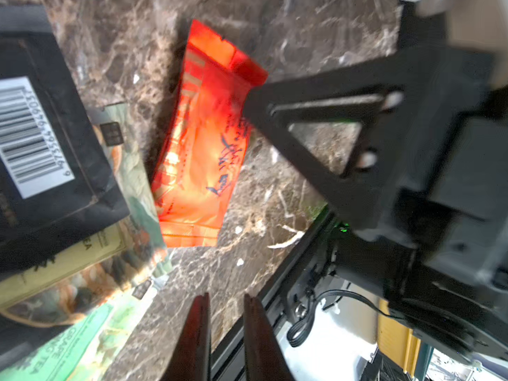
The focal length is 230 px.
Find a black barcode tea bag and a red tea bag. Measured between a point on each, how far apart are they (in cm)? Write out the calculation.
Black barcode tea bag: at (14, 135), depth ≈ 7.8 cm
Red tea bag: at (201, 153), depth ≈ 12.4 cm
Gap across the image ≈ 5.7 cm
Depth gap = 12.4 - 7.8 = 4.6 cm
Distance = √(gap across the image² + depth gap²) = √(5.7² + 4.6²) = 7.3 cm
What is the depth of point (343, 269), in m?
0.245
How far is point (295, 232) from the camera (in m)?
0.227
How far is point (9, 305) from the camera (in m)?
0.082
